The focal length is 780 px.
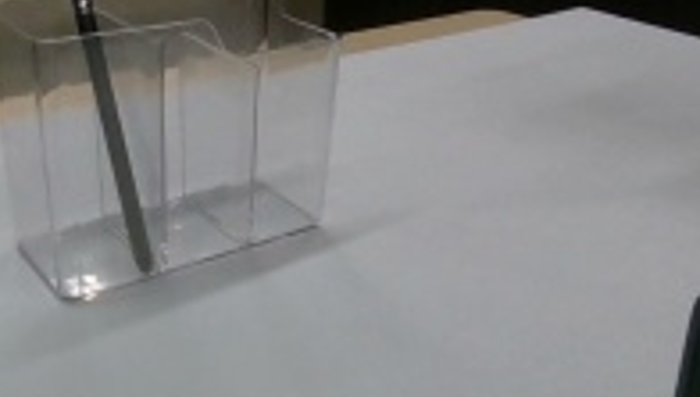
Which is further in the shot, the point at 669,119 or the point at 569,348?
the point at 669,119

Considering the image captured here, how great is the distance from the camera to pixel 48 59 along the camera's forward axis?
24.2cm

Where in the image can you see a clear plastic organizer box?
(176, 119)

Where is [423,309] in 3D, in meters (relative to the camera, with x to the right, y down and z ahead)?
(0.028, 0.043, 0.307)

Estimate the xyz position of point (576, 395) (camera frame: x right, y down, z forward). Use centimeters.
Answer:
(7.5, 6.7, 27.0)

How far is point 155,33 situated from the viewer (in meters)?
0.261

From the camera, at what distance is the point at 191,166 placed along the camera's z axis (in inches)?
11.51

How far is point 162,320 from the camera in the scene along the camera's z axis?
0.282 meters

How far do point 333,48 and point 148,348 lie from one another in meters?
0.140

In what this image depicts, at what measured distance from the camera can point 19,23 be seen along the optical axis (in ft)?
0.918

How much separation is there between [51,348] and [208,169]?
9.0 cm

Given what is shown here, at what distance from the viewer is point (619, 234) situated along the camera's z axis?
0.379 meters

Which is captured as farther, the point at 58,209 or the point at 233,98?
the point at 233,98

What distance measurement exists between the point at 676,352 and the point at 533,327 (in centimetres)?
5.0

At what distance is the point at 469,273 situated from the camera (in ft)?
1.099

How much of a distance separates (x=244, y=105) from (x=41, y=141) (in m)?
0.080

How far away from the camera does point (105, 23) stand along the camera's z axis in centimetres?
30.0
